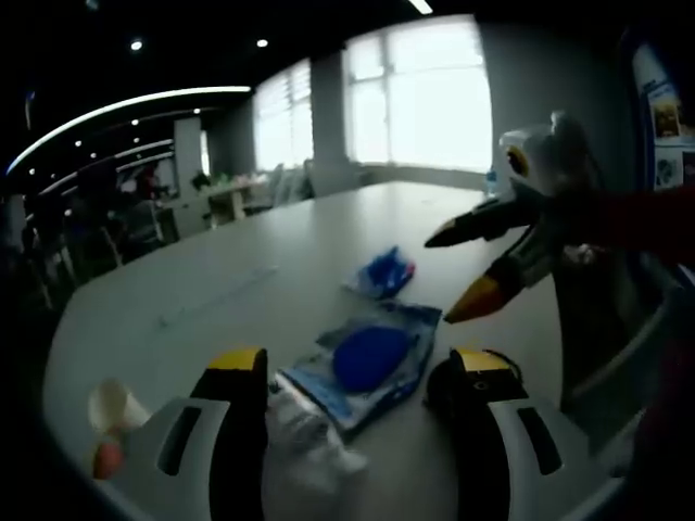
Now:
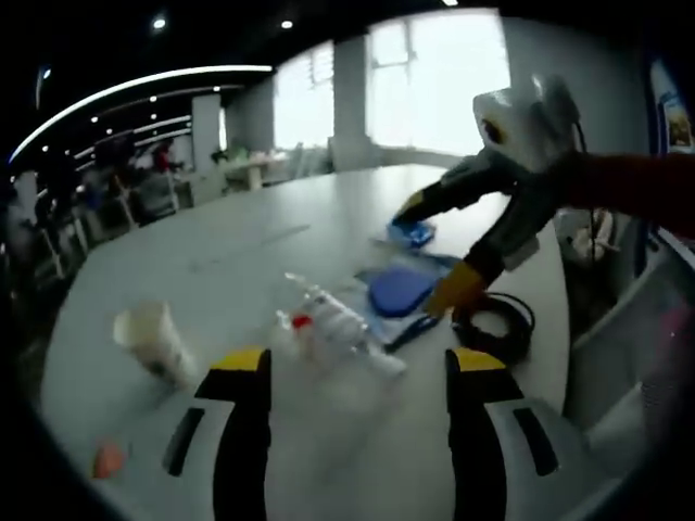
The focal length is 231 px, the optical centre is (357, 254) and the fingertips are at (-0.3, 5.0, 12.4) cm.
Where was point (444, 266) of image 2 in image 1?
[419, 320]
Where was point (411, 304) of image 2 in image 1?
[380, 374]
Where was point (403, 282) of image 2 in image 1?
[371, 346]
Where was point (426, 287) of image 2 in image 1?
[398, 349]
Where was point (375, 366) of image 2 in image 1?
[332, 464]
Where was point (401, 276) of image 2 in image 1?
[369, 338]
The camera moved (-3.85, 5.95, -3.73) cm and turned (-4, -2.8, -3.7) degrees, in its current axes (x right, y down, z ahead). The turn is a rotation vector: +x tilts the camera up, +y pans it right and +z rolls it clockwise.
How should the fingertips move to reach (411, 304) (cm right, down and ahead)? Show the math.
Match in image 1: (380, 374)
Lens distortion: too large to triangulate
Depth by eye ≈ 27.7 cm
Right of the camera ≈ 6.7 cm
Down from the camera ≈ 6.2 cm
Offset = (right, down, depth) - fingertips = (6.7, 6.2, 27.7) - (-0.3, 5.0, 12.4) = (7.0, 1.2, 15.3) cm
If I closed now, would that point be between the fingertips? no
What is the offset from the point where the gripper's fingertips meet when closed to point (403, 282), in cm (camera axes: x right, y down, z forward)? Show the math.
Match in image 1: (371, 346)
Lens distortion: too large to triangulate
Depth by eye ≈ 31.6 cm
Right of the camera = (x - centre x) * depth / focal length = (403 - 357) * 31.6 / 231 = 6.3 cm
Down from the camera = (y - centre y) * depth / focal length = (282 - 254) * 31.6 / 231 = 3.8 cm
Offset = (right, down, depth) - fingertips = (6.3, 3.8, 31.6) - (-0.3, 5.0, 12.4) = (6.6, -1.2, 19.2) cm
If I closed now, would that point be between the fingertips? no
